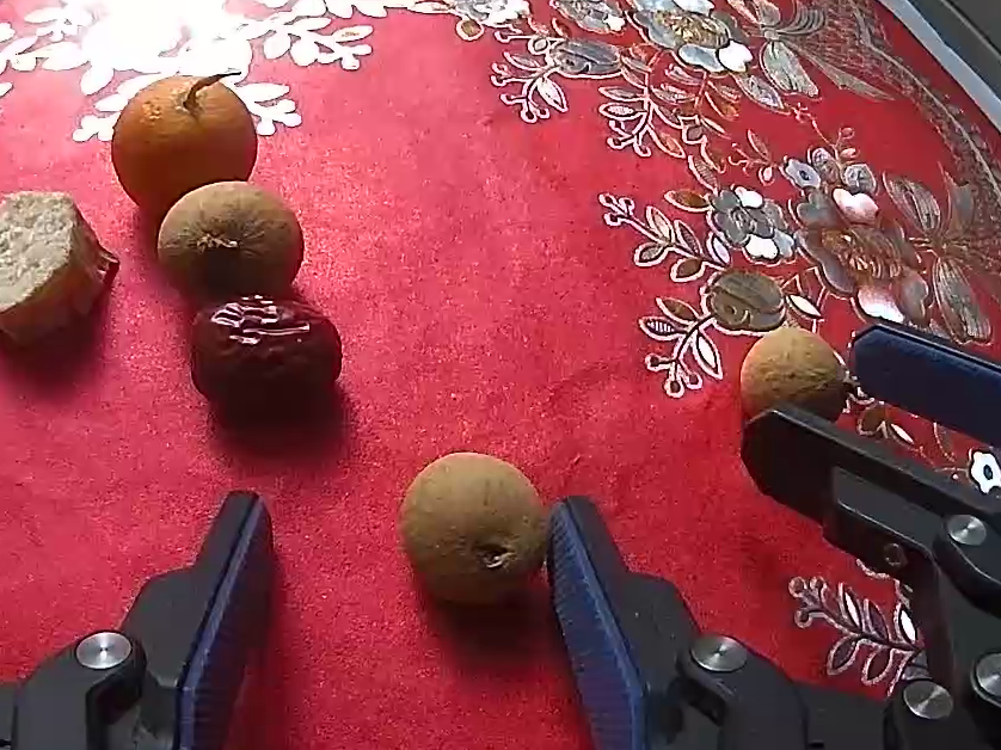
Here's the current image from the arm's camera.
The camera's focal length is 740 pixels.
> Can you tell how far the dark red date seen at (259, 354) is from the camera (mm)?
~127 mm
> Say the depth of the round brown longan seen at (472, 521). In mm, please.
~112 mm
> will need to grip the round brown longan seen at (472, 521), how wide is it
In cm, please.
~2.4 cm
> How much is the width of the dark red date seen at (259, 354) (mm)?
~27 mm
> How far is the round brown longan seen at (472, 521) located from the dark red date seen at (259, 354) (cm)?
~4.7 cm
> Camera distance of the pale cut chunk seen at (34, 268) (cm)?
~13.1 cm
